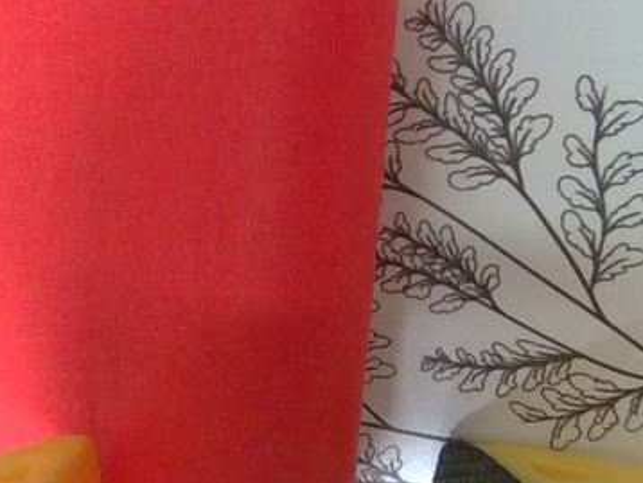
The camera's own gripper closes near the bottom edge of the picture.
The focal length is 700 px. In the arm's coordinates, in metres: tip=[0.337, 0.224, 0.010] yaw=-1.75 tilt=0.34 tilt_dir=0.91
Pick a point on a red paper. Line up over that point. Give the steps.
Red paper: pixel (83, 142)
Going straight down, the gripper lands at: (287, 464)
Error right in the picture ≈ -0.026 m
Error up in the picture ≈ 0.042 m
Picture right, in the arm's axes = (cos(yaw), sin(yaw)) = (cos(-1.75), sin(-1.75)) = (-0.178, -0.984)
Picture up, in the arm's axes = (-sin(yaw), cos(yaw)) = (0.984, -0.178)
Move = error right · picture right + error up · picture up = -0.026 · (-0.178, -0.984) + 0.042 · (0.984, -0.178) = (0.046, 0.018) m
Target = tip + move = (0.337, 0.224) + (0.046, 0.018) = (0.383, 0.242) m
Length of the move = √(0.046² + 0.018²) = 0.049 m
Lined up to begin with (within 0.02 m)? 0.049 ≥ 0.02, so no
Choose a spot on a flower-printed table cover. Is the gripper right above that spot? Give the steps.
Flower-printed table cover: pixel (615, 250)
Going straight down, the gripper lands at: (287, 464)
Error right in the picture ≈ 0.038 m
Error up in the picture ≈ 0.033 m
Picture right, in the arm's axes = (cos(yaw), sin(yaw)) = (cos(-1.75), sin(-1.75)) = (-0.178, -0.984)
Picture up, in the arm's axes = (-sin(yaw), cos(yaw)) = (0.984, -0.178)
Move = error right · picture right + error up · picture up = 0.038 · (-0.178, -0.984) + 0.033 · (0.984, -0.178) = (0.026, -0.043) m
Target = tip + move = (0.337, 0.224) + (0.026, -0.043) = (0.363, 0.181) m
Length of the move = √(0.026² + (-0.043)²) = 0.050 m
Lined up (within 0.02 m)? 0.050 ≥ 0.02, so no
